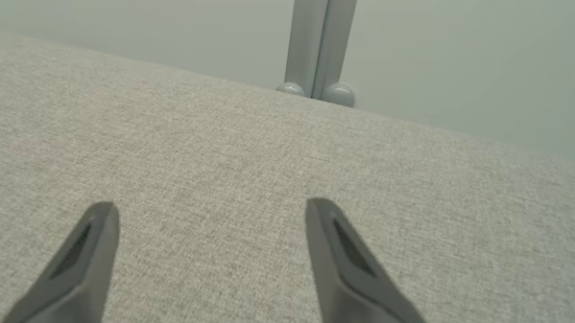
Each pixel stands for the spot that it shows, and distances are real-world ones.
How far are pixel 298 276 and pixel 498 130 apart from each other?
49.4cm

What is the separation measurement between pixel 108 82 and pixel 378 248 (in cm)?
18.2

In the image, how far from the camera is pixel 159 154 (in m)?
0.201

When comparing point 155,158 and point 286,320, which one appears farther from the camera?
point 155,158

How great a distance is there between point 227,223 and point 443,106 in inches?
18.57

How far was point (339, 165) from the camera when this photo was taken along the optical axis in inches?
8.55

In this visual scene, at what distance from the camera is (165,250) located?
15.2cm

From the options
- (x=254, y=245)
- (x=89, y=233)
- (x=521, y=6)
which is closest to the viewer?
(x=89, y=233)

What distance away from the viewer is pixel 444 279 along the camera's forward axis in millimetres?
163

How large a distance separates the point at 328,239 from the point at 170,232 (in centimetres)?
8.2

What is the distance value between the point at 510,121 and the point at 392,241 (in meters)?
0.456

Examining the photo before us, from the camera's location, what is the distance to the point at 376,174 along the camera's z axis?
214 millimetres

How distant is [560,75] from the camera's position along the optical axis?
541mm

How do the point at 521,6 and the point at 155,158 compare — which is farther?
the point at 521,6

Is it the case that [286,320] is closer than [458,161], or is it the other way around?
[286,320]

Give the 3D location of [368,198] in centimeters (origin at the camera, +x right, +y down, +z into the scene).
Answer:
(3.1, 1.5, 19.7)

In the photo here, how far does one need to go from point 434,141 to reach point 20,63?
0.807ft

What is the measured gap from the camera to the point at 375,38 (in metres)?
0.567

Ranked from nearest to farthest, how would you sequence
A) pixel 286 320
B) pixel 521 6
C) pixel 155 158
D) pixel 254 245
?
pixel 286 320 → pixel 254 245 → pixel 155 158 → pixel 521 6

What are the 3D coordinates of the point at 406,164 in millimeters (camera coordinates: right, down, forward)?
(52, 2, 228)

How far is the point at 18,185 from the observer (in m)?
0.169

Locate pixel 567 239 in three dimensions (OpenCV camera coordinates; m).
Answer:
(0.102, 0.029, 0.195)

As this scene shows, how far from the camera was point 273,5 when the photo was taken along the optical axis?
55.8cm
